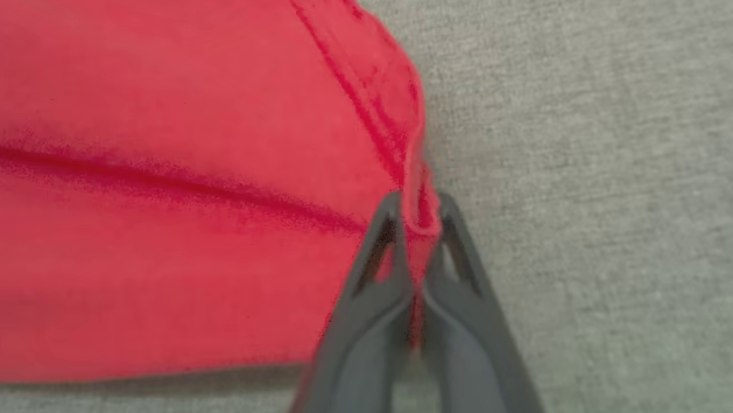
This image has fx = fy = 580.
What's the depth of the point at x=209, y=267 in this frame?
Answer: 12.2 cm from the camera.
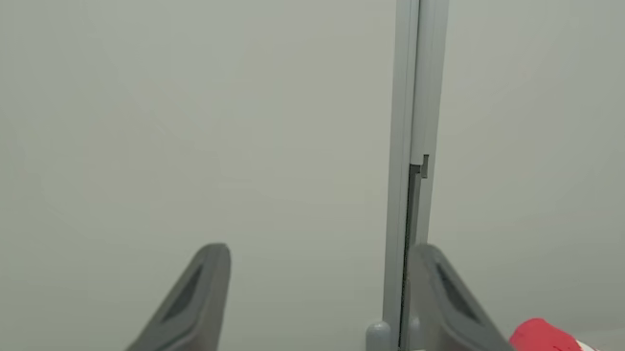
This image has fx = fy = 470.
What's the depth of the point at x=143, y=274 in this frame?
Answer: 64.1 cm from the camera.
